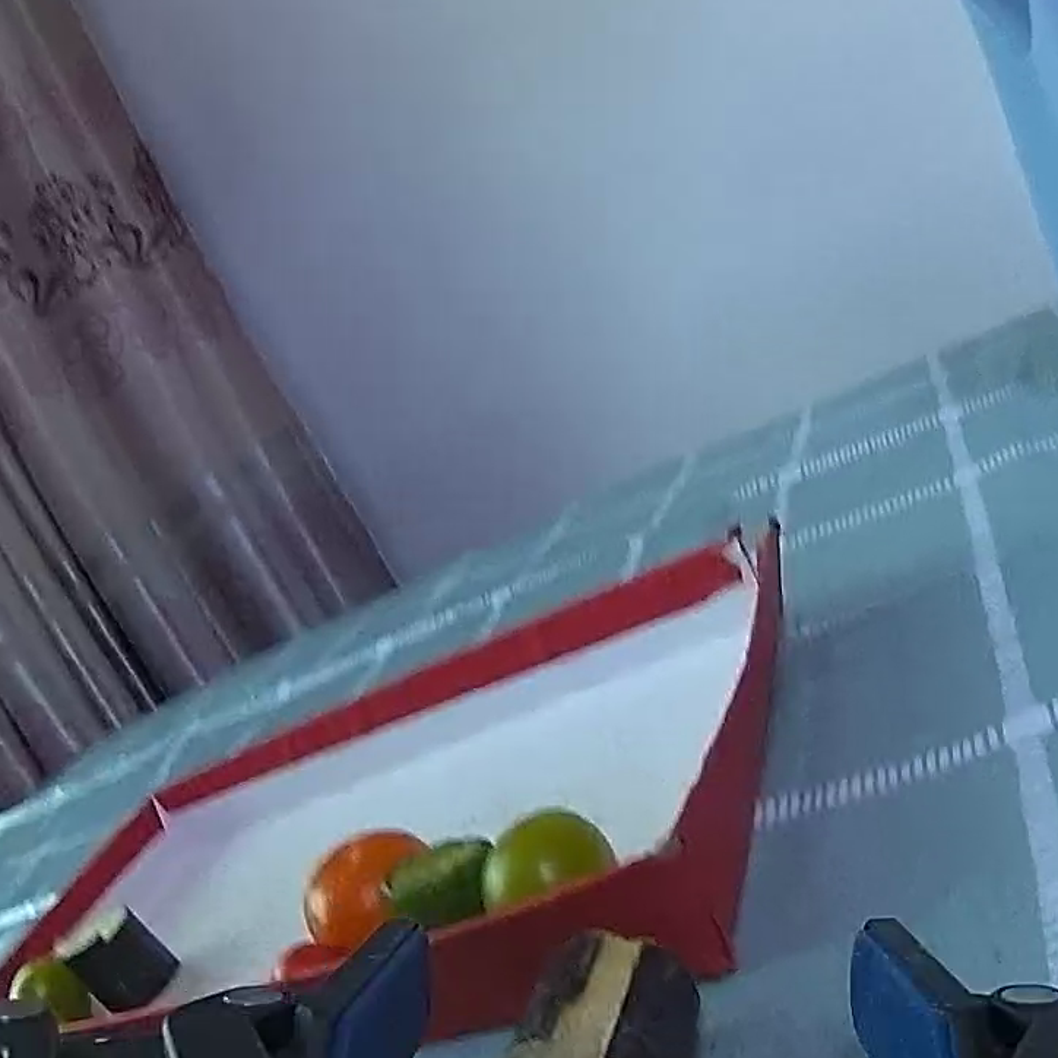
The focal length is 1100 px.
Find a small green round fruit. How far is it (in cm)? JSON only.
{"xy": [553, 851], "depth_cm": 26.0}
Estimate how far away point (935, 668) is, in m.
0.310
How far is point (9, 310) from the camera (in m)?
1.142
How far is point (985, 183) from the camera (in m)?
0.980
